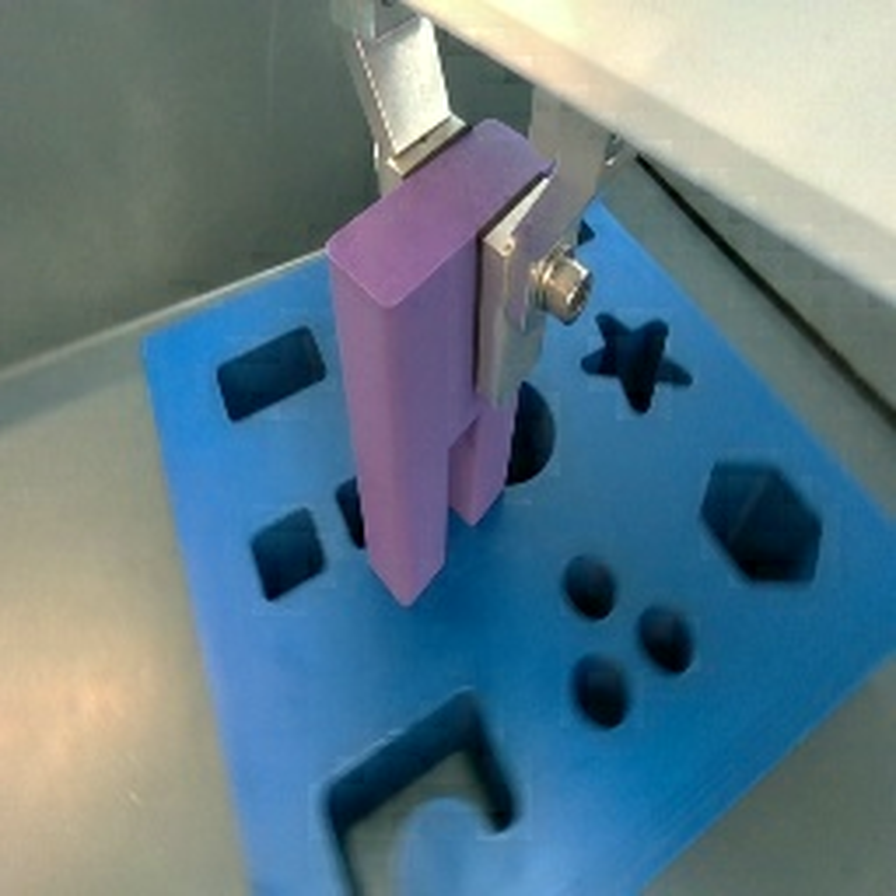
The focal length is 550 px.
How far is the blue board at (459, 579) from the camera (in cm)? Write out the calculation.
True span ≈ 24.0 cm
Edge pixels: (200, 631), (867, 499)
Span in pixels = √((867 − 200)² + (631 − 499)²) = 680 px
Distance from the camera = focal length × true span ÷ span in pixels = 550 × 24.0 ÷ 680 = 19.4 cm
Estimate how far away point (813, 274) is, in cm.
31.3
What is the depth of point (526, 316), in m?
0.123
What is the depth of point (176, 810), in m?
0.199
